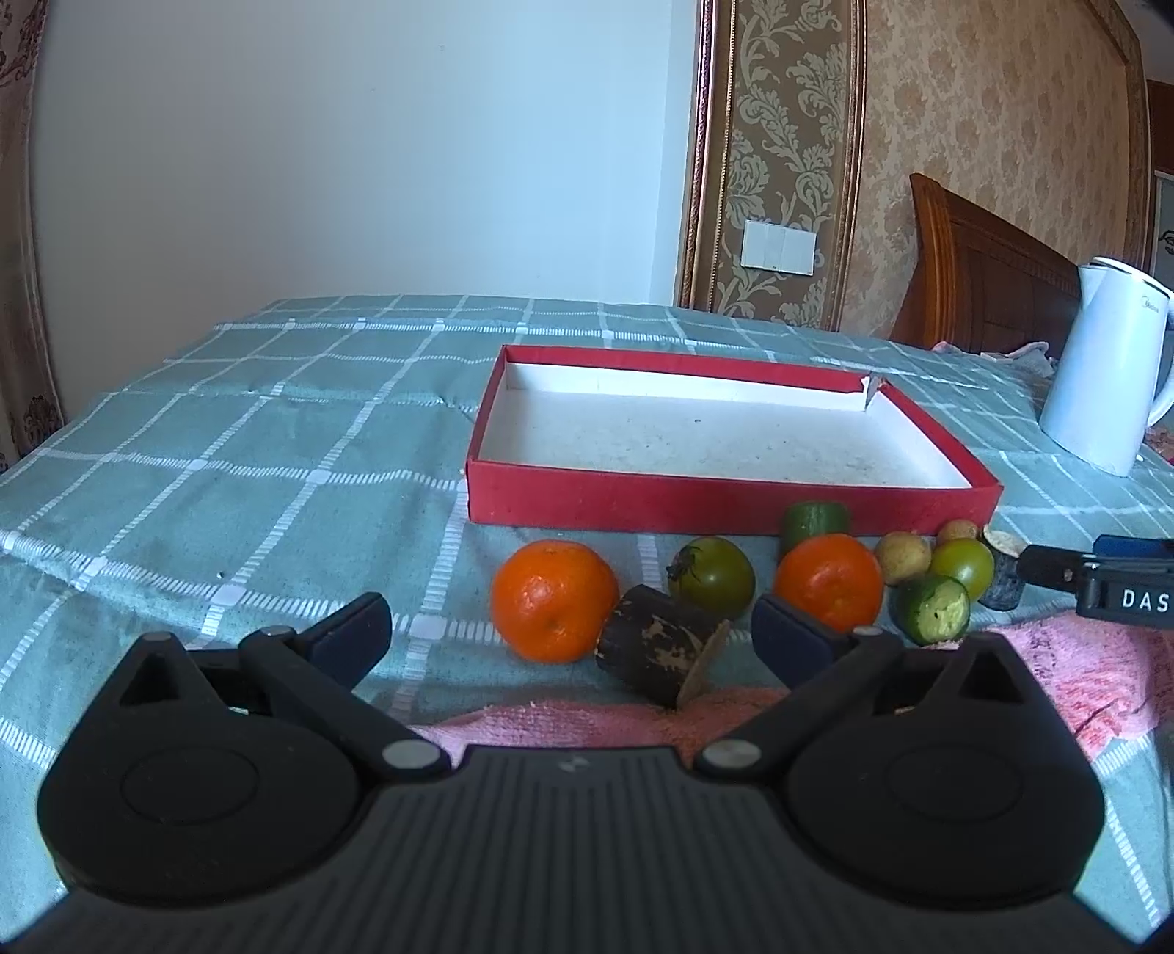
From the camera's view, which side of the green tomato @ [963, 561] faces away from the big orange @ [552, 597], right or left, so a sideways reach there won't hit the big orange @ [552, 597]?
Right
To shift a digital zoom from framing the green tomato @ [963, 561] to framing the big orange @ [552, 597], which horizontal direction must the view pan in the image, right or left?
Left
